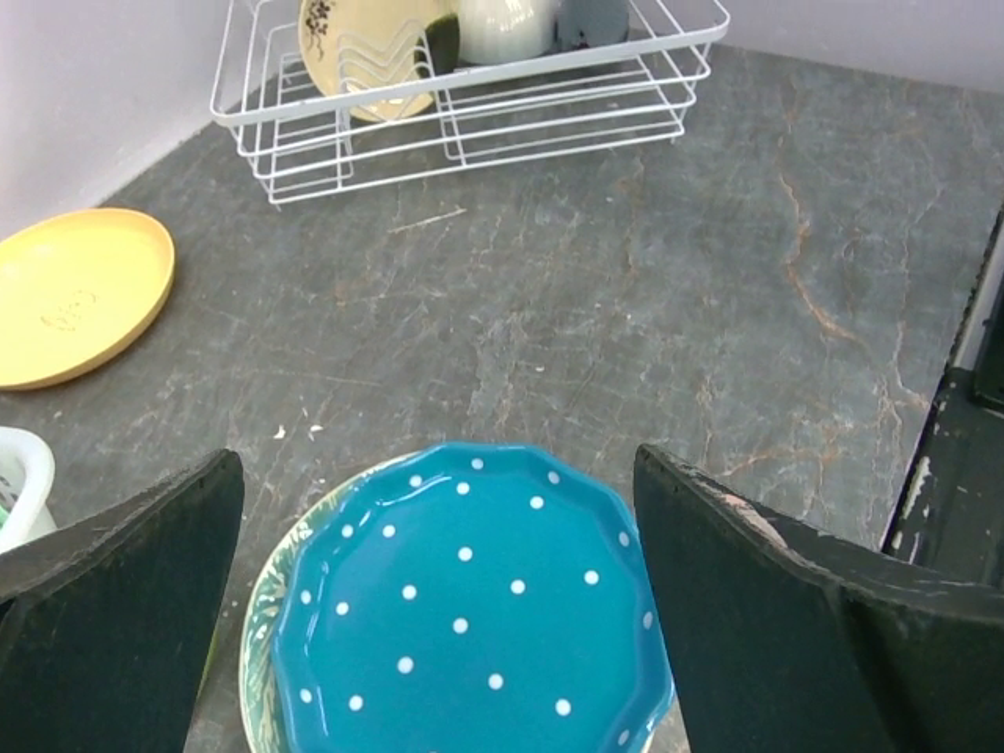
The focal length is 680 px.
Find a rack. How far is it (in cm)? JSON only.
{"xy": [582, 101], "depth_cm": 66.6}
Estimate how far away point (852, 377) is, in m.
0.435
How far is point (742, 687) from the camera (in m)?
0.094
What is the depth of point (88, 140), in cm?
66.4
